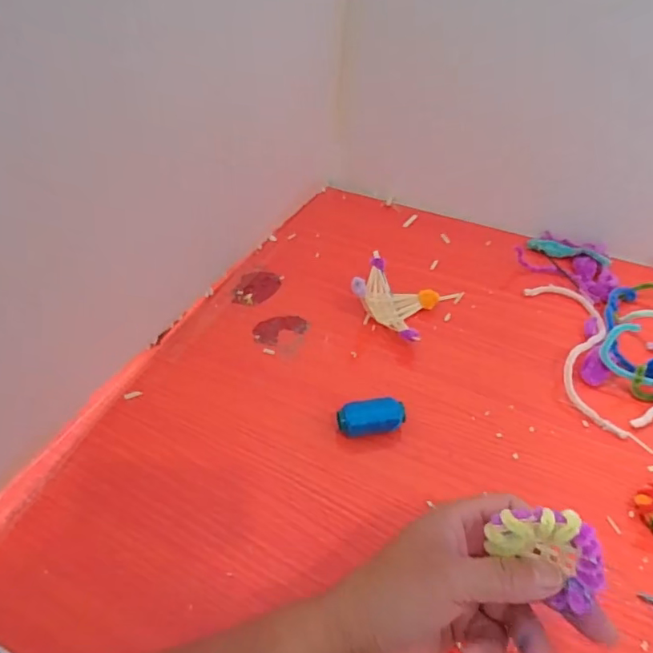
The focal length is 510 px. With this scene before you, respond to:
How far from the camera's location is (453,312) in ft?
1.76

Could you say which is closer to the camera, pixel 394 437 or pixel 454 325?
pixel 394 437

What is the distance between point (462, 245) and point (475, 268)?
43mm

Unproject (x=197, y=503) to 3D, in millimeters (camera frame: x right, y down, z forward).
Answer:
(-96, 131, 382)

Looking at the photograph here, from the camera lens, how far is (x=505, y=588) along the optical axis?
256 millimetres

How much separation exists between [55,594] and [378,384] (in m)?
0.28

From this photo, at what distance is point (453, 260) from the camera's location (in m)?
0.61

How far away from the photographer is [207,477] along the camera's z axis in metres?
0.40

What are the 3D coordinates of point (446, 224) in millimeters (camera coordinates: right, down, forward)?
(155, -131, 659)

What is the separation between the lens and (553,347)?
507mm

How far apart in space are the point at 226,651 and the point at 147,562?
0.370 feet

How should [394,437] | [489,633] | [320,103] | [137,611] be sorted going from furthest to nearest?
[320,103] > [394,437] > [137,611] > [489,633]

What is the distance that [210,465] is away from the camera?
405 mm

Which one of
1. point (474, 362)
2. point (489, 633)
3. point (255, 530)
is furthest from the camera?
point (474, 362)

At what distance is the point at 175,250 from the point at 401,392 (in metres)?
0.28

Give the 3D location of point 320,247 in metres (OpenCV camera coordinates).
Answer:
(-0.008, -0.096, 0.618)

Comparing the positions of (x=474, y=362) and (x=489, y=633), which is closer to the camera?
(x=489, y=633)

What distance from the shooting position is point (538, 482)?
40.2 centimetres

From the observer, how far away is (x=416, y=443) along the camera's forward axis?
1.394 feet

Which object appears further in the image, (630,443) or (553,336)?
(553,336)

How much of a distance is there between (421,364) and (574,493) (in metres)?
0.16

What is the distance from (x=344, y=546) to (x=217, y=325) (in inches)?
9.82

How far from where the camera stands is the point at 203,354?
19.20 inches
